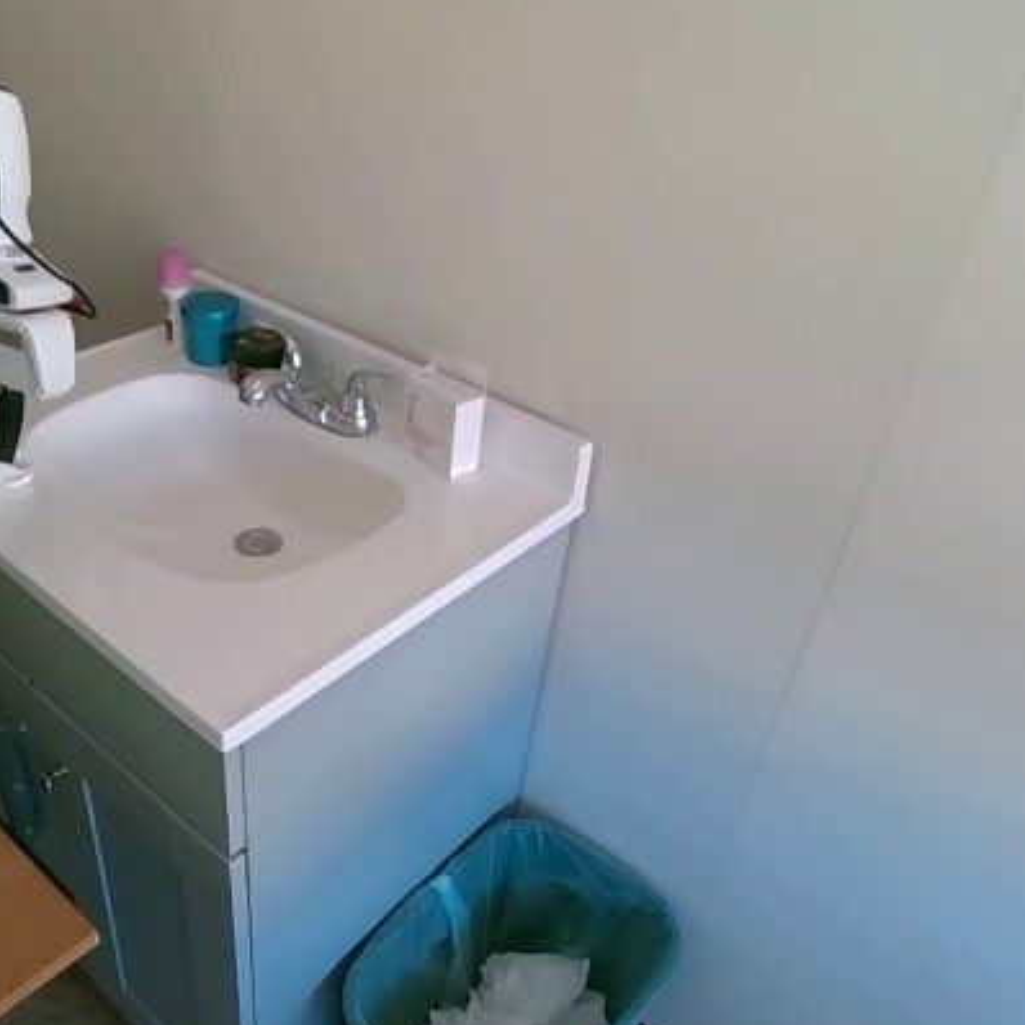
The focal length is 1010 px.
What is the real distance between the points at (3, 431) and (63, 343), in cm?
11.7
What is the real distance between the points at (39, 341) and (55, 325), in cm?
2.3
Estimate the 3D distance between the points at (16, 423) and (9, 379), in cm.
6.0
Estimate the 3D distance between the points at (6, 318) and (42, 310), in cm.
3.2
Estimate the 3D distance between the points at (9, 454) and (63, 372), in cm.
12.2
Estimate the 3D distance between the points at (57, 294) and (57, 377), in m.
0.072
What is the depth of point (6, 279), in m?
0.870
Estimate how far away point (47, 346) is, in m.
0.891
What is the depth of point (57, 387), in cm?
91.2
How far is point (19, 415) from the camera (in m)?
0.967
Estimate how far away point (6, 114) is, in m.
0.848
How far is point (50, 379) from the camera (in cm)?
90.2
